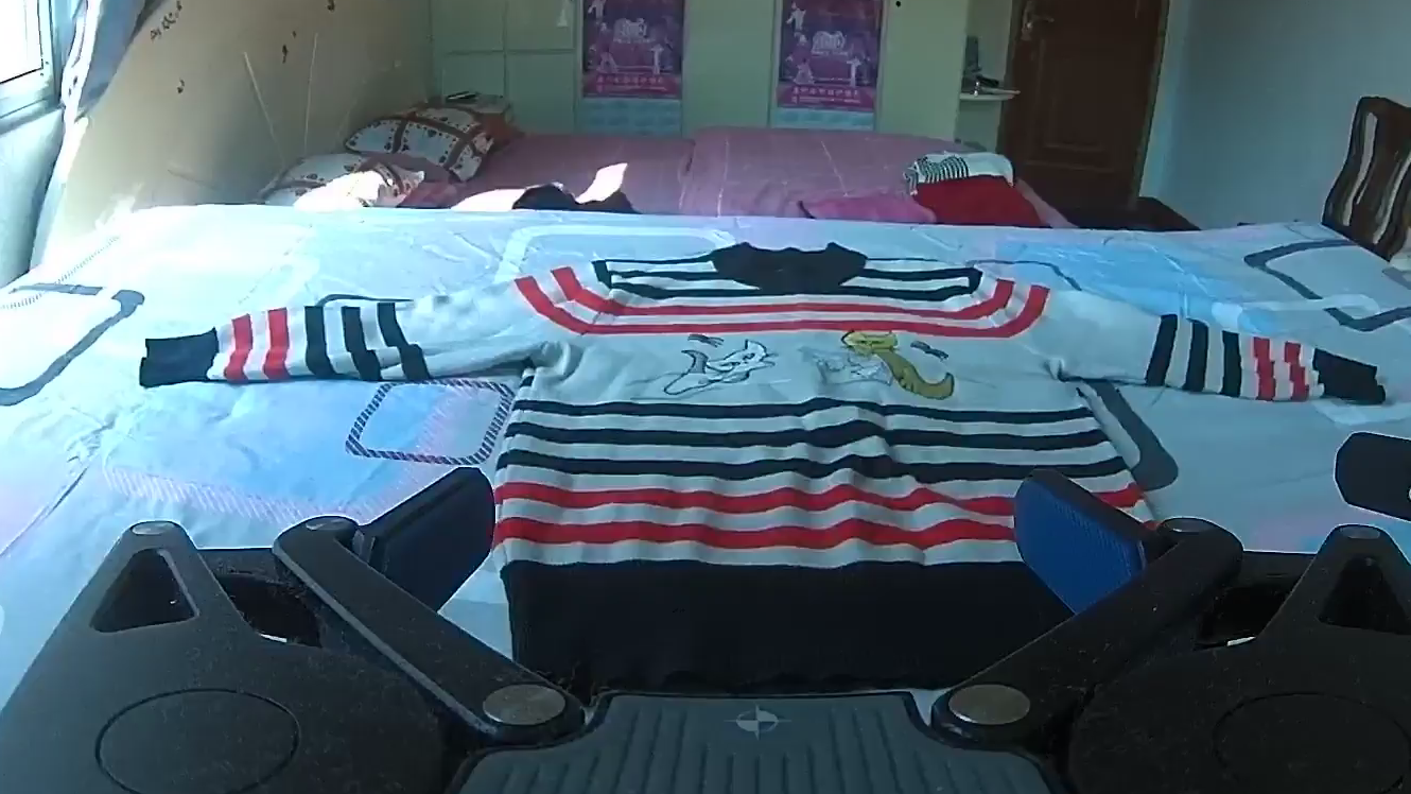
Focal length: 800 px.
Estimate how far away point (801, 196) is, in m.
1.84
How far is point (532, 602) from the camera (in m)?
0.40
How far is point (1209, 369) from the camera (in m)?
0.66
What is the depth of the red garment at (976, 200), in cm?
191.3
